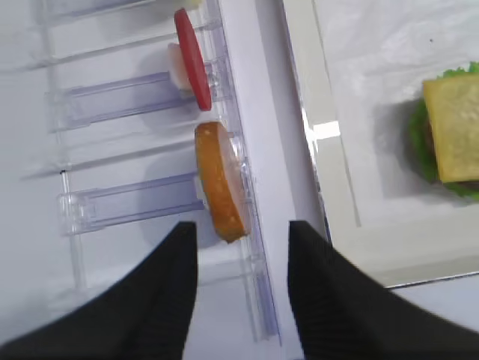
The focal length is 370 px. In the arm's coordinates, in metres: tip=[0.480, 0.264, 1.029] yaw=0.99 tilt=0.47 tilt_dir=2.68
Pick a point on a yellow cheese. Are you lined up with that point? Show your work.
Yellow cheese: at (451, 97)
Going straight down, the gripper lands at: (254, 215)
Gap right in the image: about 0.154 m
Gap up in the image: about 0.092 m
Image right, in the arm's axes = (cos(yaw), sin(yaw)) = (cos(0.99), sin(0.99)) = (0.549, 0.836)
Image up, in the arm's axes = (-sin(yaw), cos(yaw)) = (-0.836, 0.549)
Move = gap right * image right + gap up * image up = 0.154 * (0.549, 0.836) + 0.092 * (-0.836, 0.549) = (0.008, 0.179) m
Target = tip + move = (0.480, 0.264) + (0.008, 0.179) = (0.488, 0.443) m
Distance to move = sqrt(0.008^2 + 0.179^2) = 0.179 m
Lined up (within 0.02 m)? 0.179 >= 0.02, so no
